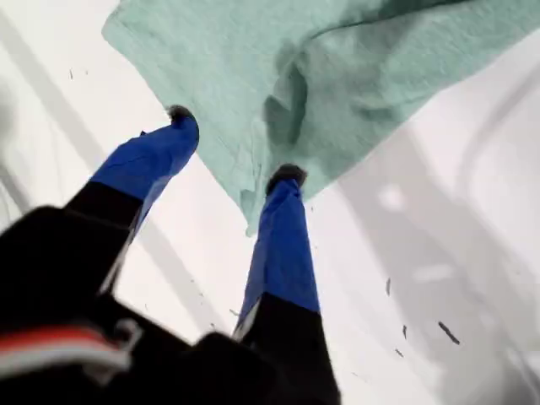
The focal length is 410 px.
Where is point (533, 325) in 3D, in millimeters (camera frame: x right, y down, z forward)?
(138, 64, 217)

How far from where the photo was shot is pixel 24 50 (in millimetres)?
358

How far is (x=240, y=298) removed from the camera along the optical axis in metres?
0.328

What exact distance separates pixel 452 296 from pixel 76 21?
1.047 feet

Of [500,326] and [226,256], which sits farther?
[226,256]

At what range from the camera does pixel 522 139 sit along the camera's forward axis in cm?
18.8

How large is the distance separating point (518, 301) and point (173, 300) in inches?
10.72

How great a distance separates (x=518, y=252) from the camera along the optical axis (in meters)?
0.207

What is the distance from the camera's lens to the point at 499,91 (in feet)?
0.609

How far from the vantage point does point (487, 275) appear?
0.721 feet

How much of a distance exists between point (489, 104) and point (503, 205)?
50 millimetres

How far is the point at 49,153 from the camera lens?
1.298 feet

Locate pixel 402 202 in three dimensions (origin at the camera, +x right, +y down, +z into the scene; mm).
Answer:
(74, 0, 228)

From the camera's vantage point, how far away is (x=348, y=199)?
244mm

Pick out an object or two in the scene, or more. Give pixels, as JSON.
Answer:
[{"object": "t-shirt", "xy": [380, 67]}]

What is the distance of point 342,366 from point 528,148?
19.0 cm

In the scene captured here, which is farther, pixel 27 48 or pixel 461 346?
pixel 27 48
